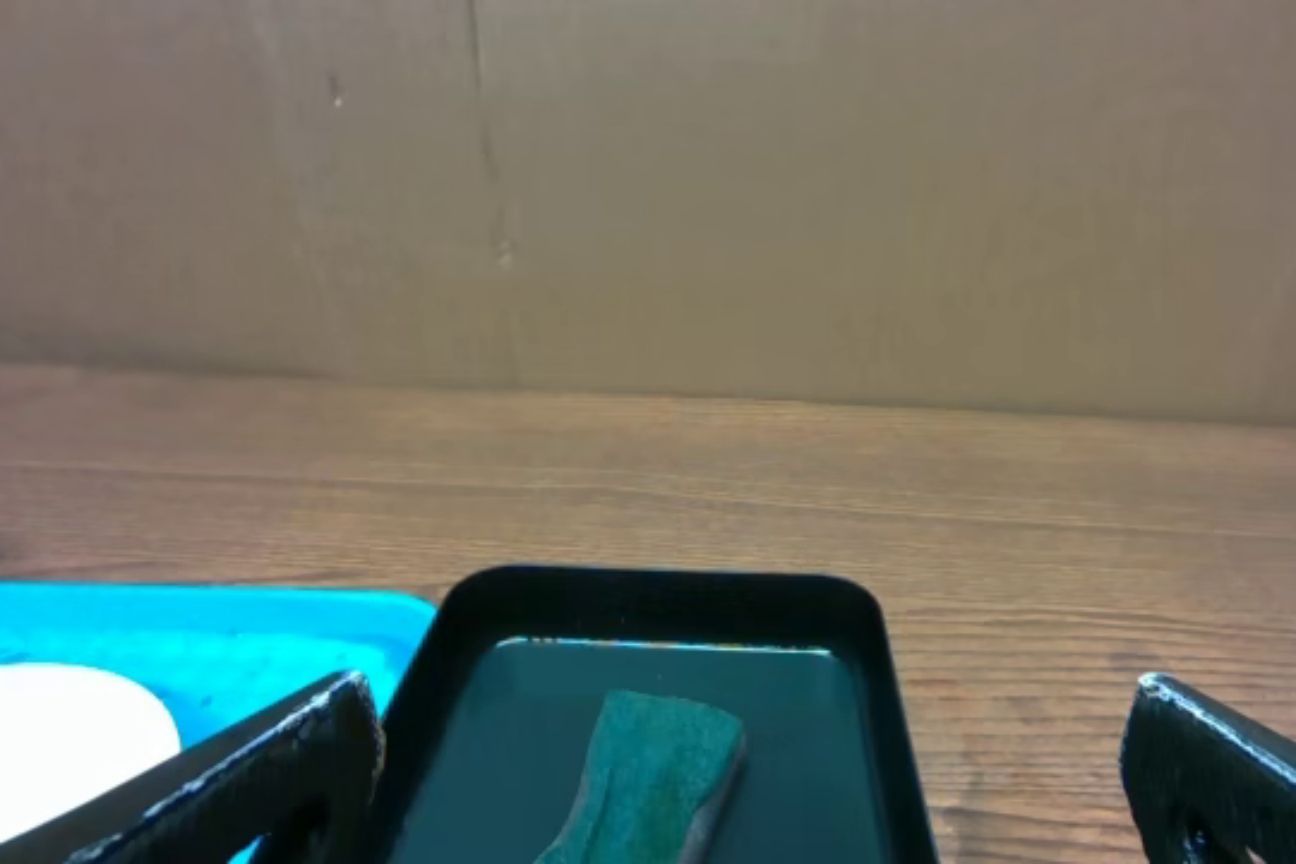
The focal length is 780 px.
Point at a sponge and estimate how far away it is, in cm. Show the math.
Position in the image: (666, 745)
Edges: (584, 768), (713, 820)
Apparent size = √((713 − 584)² + (820 − 768)²) = 139 px
True size ≈ 4.9 cm
Distance = focal length × true size / apparent size = 780 × 4.9 / 139 = 27.5 cm
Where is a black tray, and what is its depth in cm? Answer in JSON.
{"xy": [762, 646], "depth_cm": 36.4}
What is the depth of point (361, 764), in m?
0.09
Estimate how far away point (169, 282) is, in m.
0.60
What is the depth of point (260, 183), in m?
0.56
